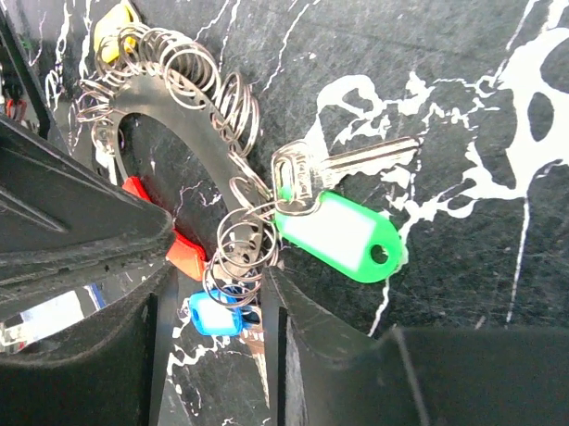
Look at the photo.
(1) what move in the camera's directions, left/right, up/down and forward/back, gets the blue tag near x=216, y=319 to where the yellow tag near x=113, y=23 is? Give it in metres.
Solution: Left: 0.055m, up: 0.152m, forward: 0.016m
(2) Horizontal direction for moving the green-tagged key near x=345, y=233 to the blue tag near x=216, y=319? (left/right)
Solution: Left
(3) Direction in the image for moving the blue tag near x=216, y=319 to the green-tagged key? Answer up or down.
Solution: Up
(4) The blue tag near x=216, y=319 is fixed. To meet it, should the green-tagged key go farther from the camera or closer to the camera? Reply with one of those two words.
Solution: Farther
